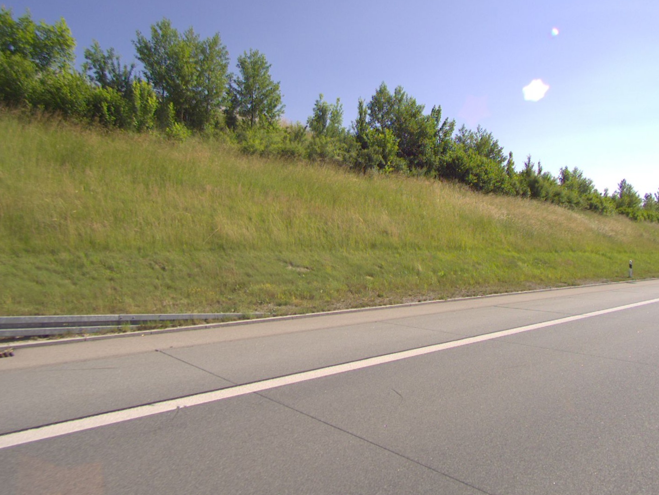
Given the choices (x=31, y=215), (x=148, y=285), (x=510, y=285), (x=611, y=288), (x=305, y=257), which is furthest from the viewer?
(x=611, y=288)

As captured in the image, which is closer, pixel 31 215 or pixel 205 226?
pixel 31 215

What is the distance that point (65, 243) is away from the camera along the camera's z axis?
11.0 metres

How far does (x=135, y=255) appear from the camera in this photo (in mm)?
11592

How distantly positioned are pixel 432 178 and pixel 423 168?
2.14m

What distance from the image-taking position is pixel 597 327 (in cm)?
945

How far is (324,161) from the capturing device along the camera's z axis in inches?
1066

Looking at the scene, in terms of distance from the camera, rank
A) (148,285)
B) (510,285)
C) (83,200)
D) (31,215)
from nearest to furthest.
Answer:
(148,285), (31,215), (83,200), (510,285)

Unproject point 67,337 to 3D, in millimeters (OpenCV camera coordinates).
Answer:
(-4369, 1442, 7561)

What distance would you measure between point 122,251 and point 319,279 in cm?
551

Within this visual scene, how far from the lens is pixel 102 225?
1215 centimetres

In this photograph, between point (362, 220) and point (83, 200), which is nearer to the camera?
point (83, 200)

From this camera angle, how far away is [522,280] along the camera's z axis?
66.6 ft

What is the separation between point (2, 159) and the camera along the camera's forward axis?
43.9 ft

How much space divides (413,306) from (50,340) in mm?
9003

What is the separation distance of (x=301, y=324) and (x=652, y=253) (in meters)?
44.7

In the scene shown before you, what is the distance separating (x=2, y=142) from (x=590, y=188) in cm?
6198

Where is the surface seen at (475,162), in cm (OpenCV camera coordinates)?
(1149, -641, 3643)

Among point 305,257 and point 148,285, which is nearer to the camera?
point 148,285

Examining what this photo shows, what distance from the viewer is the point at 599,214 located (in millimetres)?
52251

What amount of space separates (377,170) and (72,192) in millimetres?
19194

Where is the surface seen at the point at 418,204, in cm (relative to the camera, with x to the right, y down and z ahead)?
(496, -230, 2583)

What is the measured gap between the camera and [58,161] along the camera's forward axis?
1480 cm
